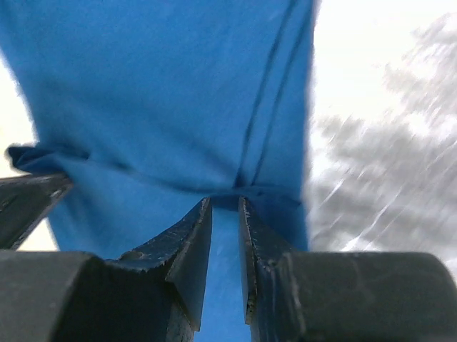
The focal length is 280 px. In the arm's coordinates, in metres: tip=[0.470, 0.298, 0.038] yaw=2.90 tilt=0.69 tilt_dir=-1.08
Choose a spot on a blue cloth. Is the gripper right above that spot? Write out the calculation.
Blue cloth: pixel (167, 103)
Going straight down, the gripper lands at: (237, 193)
Offset right in the picture ~ -0.046 m
Offset up in the picture ~ 0.047 m
Picture right, in the arm's axes = (cos(yaw), sin(yaw)) = (cos(2.90), sin(2.90)) = (-0.971, 0.239)
Picture up, in the arm's axes = (-sin(yaw), cos(yaw)) = (-0.239, -0.971)
Move = offset right * picture right + offset up * picture up = -0.046 * (-0.971, 0.239) + 0.047 * (-0.239, -0.971) = (0.033, -0.057) m
Goal = tip + move = (0.470, 0.298) + (0.033, -0.057) = (0.503, 0.241) m
Distance to move = sqrt(0.033**2 + (-0.057)**2) = 0.066 m
Lined up (within 0.02 m)? 0.066 >= 0.02, so no
